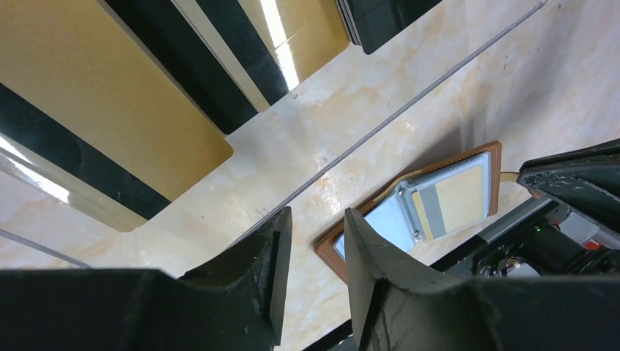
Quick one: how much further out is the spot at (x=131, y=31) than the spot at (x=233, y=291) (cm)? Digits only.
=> 6
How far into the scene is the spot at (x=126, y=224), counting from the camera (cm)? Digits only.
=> 15
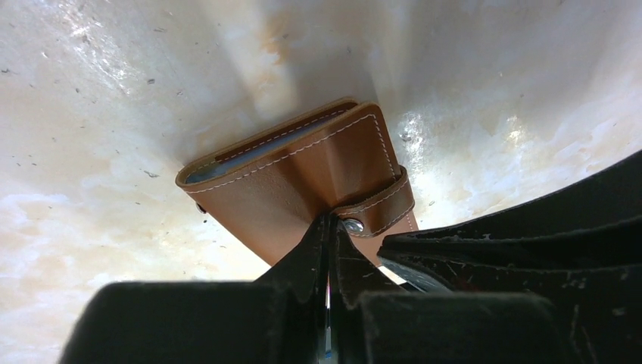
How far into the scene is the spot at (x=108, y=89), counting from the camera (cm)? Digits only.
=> 10
